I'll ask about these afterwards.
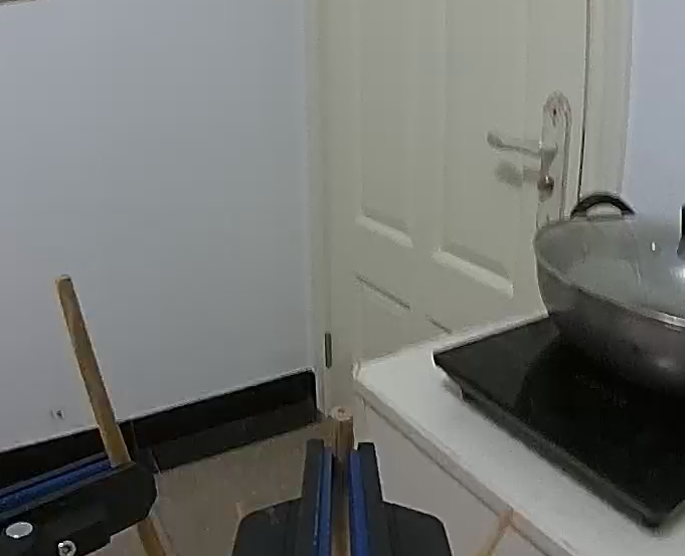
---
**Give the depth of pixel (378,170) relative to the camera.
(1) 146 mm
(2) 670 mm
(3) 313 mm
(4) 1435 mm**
4

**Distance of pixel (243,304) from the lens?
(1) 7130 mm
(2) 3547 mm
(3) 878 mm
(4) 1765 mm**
4

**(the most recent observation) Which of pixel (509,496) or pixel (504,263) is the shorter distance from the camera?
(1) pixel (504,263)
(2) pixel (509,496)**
2

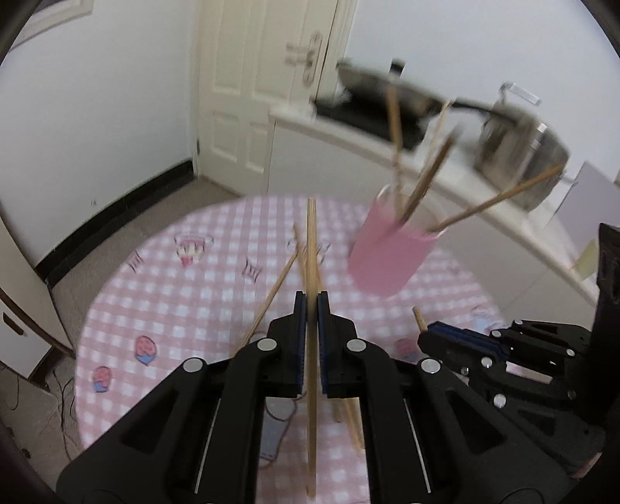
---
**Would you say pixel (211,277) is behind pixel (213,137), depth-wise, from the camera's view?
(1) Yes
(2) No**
2

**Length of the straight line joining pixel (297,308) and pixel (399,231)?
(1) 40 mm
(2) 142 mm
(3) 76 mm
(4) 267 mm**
2

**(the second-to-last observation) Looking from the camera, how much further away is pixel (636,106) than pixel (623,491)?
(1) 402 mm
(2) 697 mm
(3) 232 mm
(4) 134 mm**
1

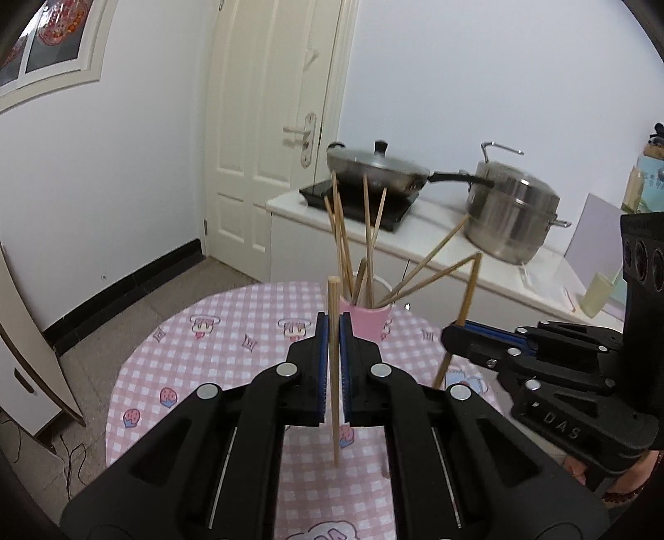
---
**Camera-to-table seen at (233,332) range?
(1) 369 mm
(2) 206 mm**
1

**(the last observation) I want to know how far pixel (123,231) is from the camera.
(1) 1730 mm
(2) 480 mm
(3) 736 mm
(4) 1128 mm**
4

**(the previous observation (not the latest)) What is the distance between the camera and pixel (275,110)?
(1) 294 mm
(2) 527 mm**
2

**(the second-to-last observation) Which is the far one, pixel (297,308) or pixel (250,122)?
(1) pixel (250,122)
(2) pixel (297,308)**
1

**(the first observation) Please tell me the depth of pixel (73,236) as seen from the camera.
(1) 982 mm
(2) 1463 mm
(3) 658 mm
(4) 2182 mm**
2

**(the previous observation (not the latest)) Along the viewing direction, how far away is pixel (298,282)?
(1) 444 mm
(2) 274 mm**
2

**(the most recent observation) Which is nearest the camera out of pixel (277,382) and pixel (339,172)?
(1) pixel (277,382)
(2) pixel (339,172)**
1

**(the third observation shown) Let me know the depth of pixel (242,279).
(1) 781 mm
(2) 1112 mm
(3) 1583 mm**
3

